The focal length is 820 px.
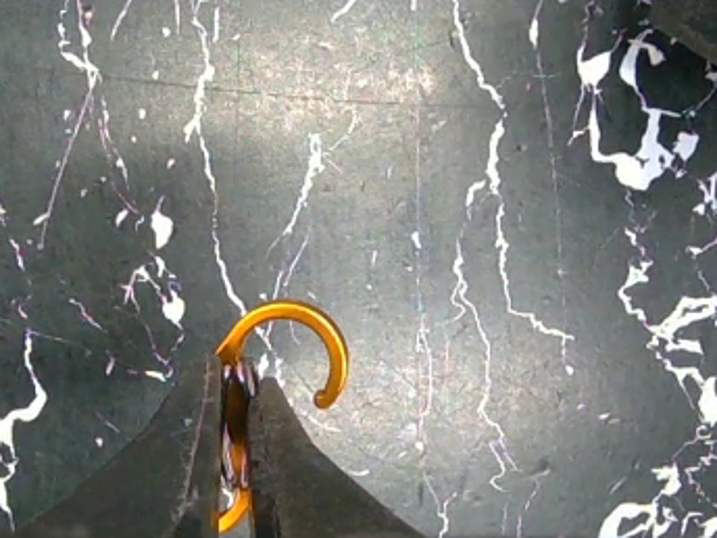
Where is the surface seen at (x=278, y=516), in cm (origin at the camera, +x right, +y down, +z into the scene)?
(-0.8, 2.5, 8.1)

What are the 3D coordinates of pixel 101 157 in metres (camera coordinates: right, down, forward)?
(-0.068, -0.030, 0.210)

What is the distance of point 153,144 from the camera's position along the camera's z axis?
0.696 feet

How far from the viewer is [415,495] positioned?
9.42 inches

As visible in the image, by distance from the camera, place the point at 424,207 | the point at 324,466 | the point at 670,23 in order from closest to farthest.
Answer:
1. the point at 324,466
2. the point at 670,23
3. the point at 424,207

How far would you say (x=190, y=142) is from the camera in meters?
0.214

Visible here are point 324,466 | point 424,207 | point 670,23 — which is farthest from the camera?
point 424,207

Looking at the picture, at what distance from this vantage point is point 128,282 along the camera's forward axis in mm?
216

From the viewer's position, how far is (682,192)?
0.792 feet

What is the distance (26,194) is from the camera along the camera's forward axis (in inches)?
8.16

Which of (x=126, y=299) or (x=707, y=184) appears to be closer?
(x=126, y=299)

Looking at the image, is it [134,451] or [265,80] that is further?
[265,80]

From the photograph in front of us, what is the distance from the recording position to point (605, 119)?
0.234 meters

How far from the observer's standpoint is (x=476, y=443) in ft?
0.789

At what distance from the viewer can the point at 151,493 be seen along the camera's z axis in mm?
85

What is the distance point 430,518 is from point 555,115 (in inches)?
4.67

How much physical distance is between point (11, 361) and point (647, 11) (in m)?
0.196

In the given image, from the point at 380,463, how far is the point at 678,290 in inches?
3.85

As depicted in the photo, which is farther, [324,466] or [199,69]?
[199,69]

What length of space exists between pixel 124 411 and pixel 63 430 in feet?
0.058

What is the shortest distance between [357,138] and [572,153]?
6.0 centimetres

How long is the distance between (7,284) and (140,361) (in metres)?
0.042

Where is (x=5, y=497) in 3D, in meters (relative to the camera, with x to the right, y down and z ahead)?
(-0.099, 0.064, 0.217)
